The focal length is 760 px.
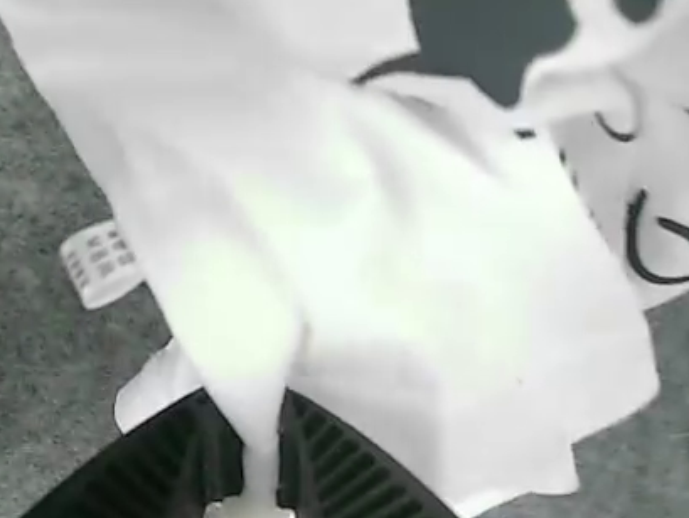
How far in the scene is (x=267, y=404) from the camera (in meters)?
0.135

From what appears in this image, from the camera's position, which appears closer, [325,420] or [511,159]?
[325,420]

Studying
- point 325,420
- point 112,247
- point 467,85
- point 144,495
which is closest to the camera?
point 144,495

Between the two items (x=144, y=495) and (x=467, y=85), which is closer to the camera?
(x=144, y=495)

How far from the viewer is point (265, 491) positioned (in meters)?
0.132

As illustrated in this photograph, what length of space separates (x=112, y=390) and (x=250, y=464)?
0.082 meters

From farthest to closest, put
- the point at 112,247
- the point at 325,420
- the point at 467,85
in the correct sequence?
1. the point at 112,247
2. the point at 467,85
3. the point at 325,420

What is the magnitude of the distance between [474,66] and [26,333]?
0.126 meters

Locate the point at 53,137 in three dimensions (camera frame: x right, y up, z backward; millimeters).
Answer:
(-65, 27, -168)

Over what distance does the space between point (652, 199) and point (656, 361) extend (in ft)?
0.166

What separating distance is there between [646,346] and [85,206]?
0.444 feet

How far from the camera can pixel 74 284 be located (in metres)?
0.184

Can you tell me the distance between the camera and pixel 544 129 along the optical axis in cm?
16.1

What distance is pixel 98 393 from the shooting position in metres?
0.197

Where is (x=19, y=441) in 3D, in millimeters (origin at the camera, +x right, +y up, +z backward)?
(-89, -50, -203)

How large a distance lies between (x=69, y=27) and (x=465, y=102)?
79mm

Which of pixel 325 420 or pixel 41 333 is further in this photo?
pixel 41 333

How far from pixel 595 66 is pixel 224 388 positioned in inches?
3.93

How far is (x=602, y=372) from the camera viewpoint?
0.180 meters

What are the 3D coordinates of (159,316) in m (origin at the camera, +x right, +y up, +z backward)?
(-0.046, -0.014, -0.188)

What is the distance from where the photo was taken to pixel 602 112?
167 mm

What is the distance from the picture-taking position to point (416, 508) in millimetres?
100

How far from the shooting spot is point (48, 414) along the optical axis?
19.9 cm
